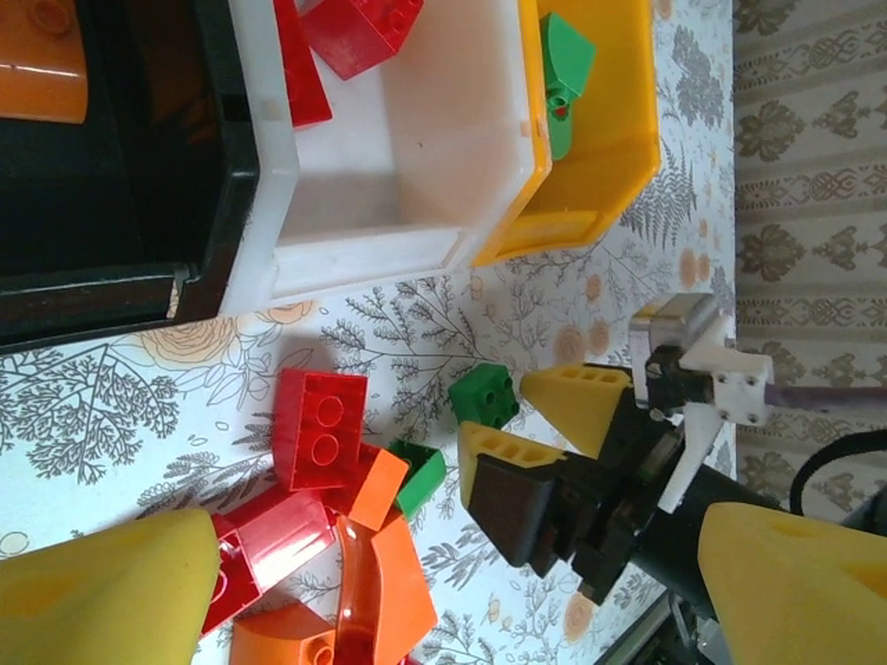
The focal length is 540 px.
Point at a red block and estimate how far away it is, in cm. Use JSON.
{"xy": [319, 408], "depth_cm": 22.3}
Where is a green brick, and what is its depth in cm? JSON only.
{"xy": [481, 395], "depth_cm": 29.7}
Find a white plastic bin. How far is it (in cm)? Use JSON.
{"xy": [420, 162], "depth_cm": 25.8}
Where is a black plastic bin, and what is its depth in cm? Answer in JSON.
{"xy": [125, 204], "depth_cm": 18.6}
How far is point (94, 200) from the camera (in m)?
0.180
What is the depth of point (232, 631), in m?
0.220
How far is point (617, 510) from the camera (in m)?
0.213
